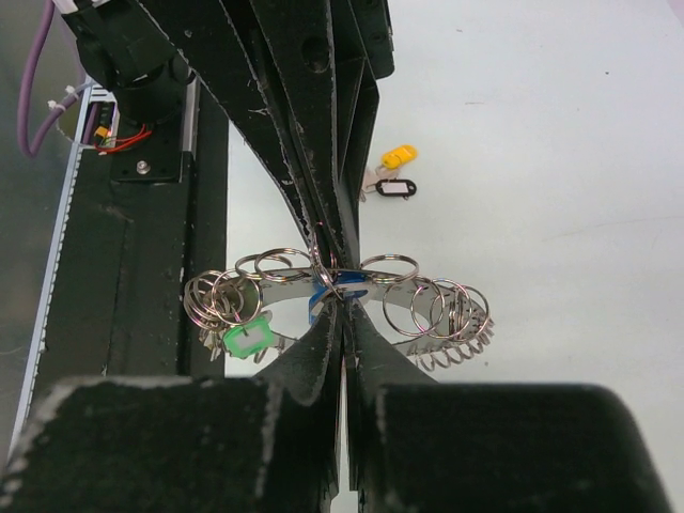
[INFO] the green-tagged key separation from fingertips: 6.2 centimeters
